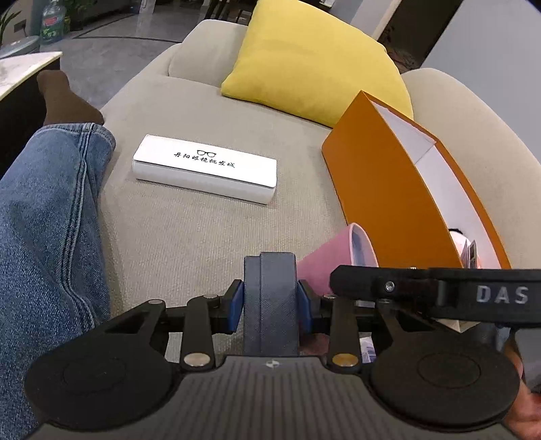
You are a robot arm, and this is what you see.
How far is point (249, 151) located from point (149, 56)?
1: 3873 millimetres
2: 1577 millimetres
3: 2471 millimetres

2: 1577 millimetres

How far is point (445, 261) located from point (387, 207)?
1: 24 millimetres
2: 162 millimetres
3: 86 millimetres
4: 46 millimetres

3: 86 millimetres

How far is point (222, 130) located from point (161, 196)?
1: 142 millimetres
2: 241 millimetres
3: 84 millimetres

1: 142 millimetres

How far off is point (445, 261) from whoever took this picture?
1: 238 millimetres
2: 112 millimetres
3: 164 millimetres

3: 164 millimetres

How far into the scene is point (149, 56), counting from the camera?
1: 3606 millimetres
2: 1229 millimetres
3: 2105 millimetres
4: 717 millimetres

2: 1229 millimetres

How far is point (190, 71) from where the picture was taken?
1: 196 millimetres
2: 420 millimetres

2: 420 millimetres

